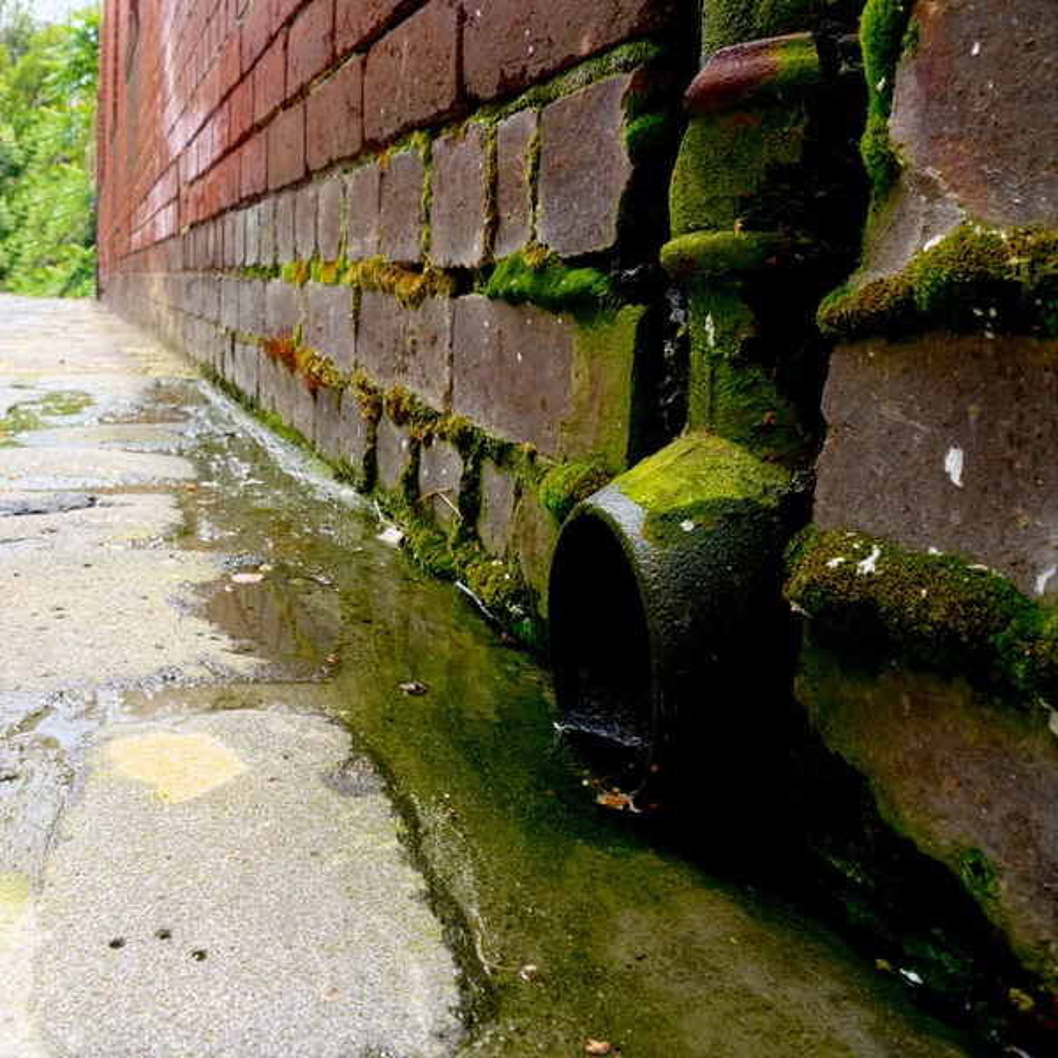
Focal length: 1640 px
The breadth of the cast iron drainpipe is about 2.9 in.
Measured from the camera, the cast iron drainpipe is 23.4 in away.
